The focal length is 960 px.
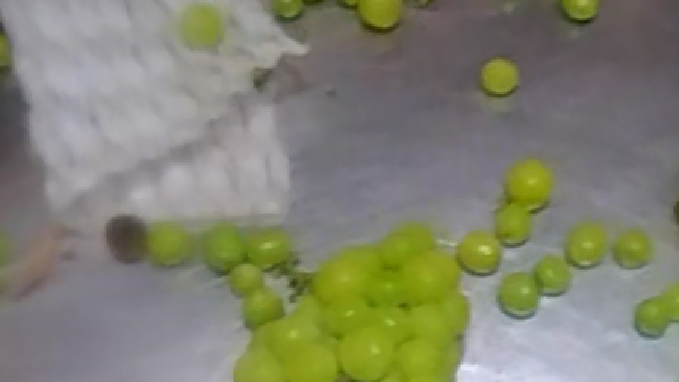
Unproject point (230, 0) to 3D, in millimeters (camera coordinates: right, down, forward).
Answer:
(-70, -125, 665)

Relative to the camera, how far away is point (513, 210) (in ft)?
1.93

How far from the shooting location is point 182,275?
22.38 inches

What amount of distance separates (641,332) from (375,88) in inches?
9.23

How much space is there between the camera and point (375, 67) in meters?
0.65

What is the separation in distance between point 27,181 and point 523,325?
1.052 ft

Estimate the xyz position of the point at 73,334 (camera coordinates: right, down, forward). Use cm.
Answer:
(-14.6, 8.1, 55.1)

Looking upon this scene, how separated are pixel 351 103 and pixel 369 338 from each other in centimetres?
21.6

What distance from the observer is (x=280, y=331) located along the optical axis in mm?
469

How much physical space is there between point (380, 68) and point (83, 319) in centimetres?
24.6

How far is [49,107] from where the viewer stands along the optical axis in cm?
59.4

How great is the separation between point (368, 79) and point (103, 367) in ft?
0.81

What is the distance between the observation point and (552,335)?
0.54 meters

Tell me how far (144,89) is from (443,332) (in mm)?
260

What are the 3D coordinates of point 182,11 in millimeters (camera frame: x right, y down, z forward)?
(-99, -114, 649)

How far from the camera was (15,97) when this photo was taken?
65.0 centimetres

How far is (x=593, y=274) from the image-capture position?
1.838ft

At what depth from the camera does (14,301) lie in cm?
56.3
